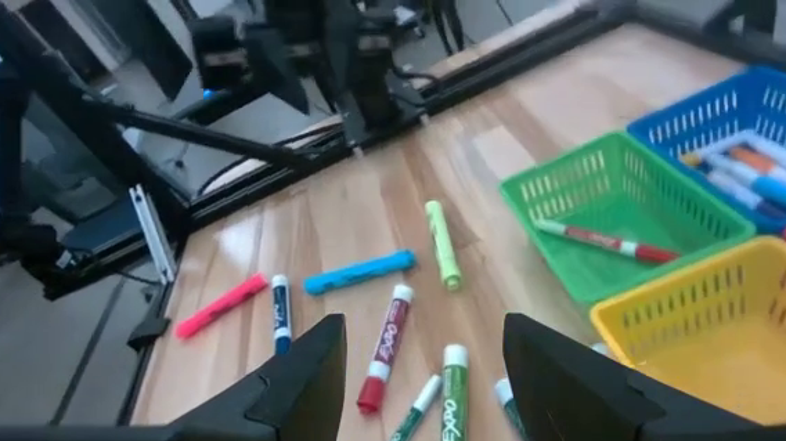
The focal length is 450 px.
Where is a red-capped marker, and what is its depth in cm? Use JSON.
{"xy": [370, 400], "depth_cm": 34.3}
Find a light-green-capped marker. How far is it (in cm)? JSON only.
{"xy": [450, 271], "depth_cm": 39.9}
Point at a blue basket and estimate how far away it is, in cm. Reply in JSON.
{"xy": [765, 101], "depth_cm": 35.6}
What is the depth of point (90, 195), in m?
2.023
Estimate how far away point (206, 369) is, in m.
0.467
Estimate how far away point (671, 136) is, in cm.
37.9
